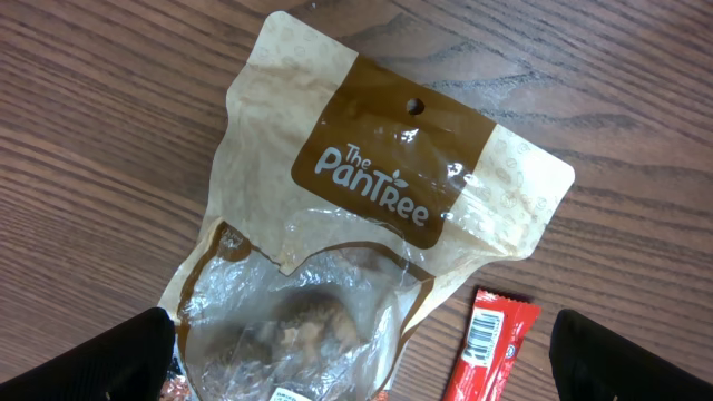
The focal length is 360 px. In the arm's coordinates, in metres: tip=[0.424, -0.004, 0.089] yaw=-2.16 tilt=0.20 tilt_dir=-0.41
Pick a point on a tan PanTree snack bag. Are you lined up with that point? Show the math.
Tan PanTree snack bag: at (380, 193)
Where the gripper would land: (360, 239)
Error right in the image ≈ 0.008 m
Error up in the image ≈ 0.021 m
Image right, in the arm's axes = (cos(yaw), sin(yaw)) = (cos(-2.16), sin(-2.16)) = (-0.556, -0.831)
Image up, in the arm's axes = (-sin(yaw), cos(yaw)) = (0.831, -0.556)
Move = error right · image right + error up · image up = 0.008 · (-0.556, -0.831) + 0.021 · (0.831, -0.556) = (0.013, -0.018) m
Goal = tip + move = (0.424, -0.004) + (0.013, -0.018) = (0.437, -0.022) m
Distance to move = √(0.013² + (-0.018)²) = 0.022 m
Lined up (within 0.02 m)? 0.022 ≥ 0.02, so no
